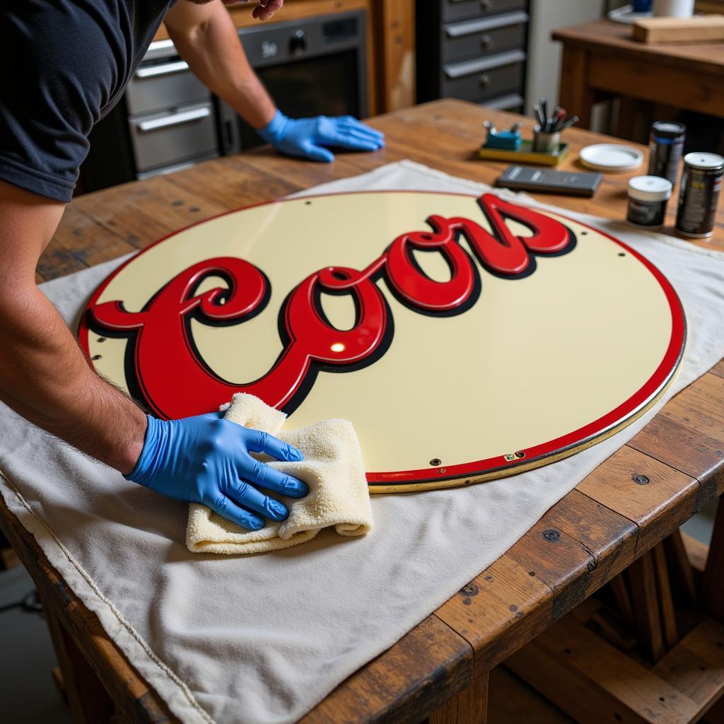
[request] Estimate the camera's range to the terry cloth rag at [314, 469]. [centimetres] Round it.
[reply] About 131 centimetres.
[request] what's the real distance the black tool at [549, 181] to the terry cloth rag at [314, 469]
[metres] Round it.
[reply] Around 0.91 metres.
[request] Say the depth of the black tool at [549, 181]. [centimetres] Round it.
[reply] Maybe 203 centimetres.
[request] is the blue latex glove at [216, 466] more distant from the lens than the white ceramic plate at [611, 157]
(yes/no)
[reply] no
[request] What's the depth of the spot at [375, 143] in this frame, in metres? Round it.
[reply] Roughly 2.25 metres from the viewpoint.
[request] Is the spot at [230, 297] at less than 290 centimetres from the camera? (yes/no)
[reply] yes
